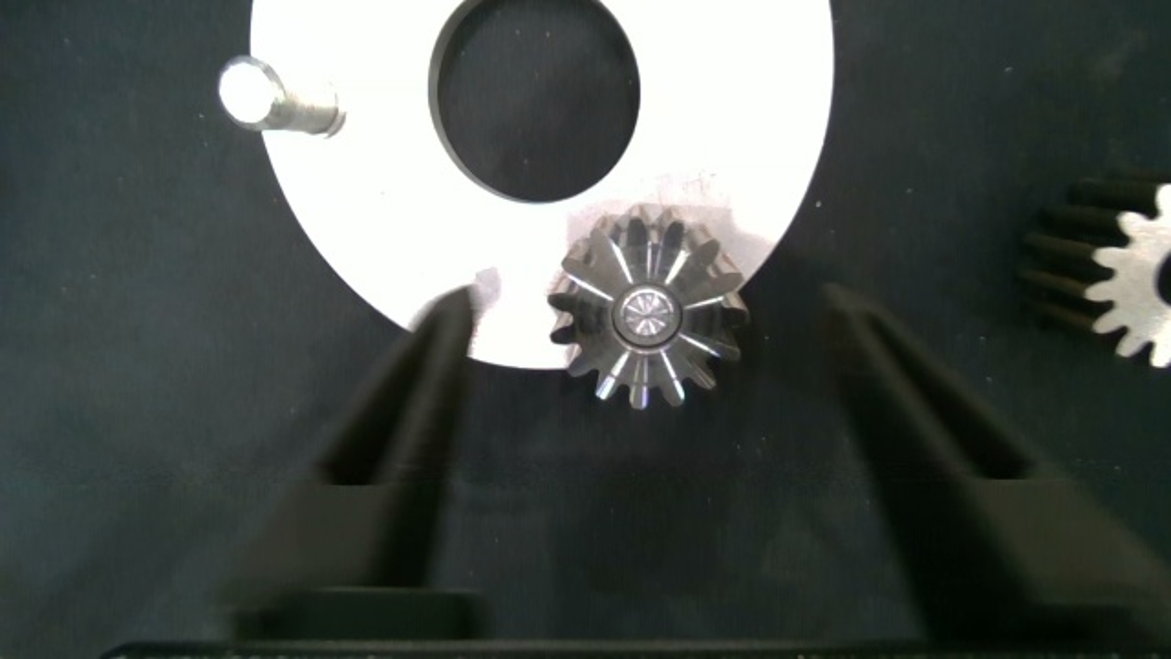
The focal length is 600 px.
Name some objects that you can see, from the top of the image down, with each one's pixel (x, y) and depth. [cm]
white round plate: [729, 134], 13.9 cm
small metal gear: [1106, 255], 12.6 cm
metal spur gear: [644, 301], 12.0 cm

